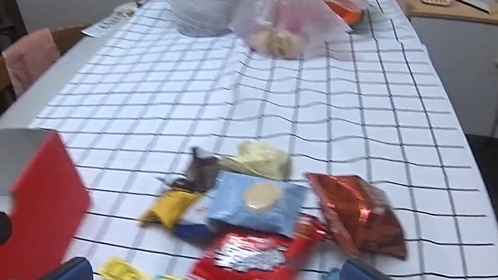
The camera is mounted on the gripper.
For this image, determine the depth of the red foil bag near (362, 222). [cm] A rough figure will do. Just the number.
29
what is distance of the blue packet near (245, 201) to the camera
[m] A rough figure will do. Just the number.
0.34
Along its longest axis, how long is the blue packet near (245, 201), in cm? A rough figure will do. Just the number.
8
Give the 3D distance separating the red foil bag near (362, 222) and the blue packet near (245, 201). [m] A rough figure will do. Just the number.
0.11
